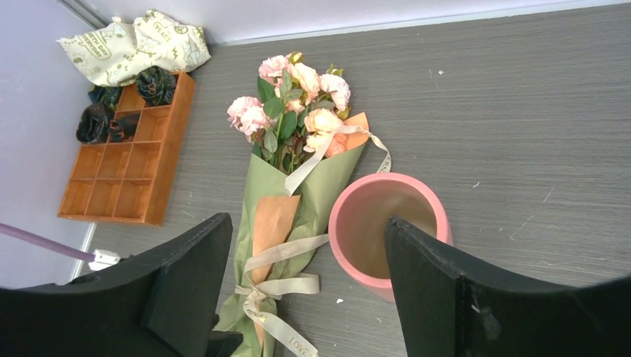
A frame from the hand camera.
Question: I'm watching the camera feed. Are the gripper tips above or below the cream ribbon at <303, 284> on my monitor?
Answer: In the photo, the gripper tips are above the cream ribbon at <303, 284>.

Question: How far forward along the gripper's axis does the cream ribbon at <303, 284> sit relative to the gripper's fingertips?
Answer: About 11.2 cm along the axis.

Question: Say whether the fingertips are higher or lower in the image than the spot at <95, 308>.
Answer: In the image, the fingertips appear higher than the spot at <95, 308>.

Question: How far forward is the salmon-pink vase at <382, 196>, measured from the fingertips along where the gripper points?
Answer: Close to 8.3 cm.

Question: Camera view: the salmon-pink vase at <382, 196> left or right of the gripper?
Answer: I'd say right.

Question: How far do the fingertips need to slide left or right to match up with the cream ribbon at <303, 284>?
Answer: Close to 0.9 cm to the left.

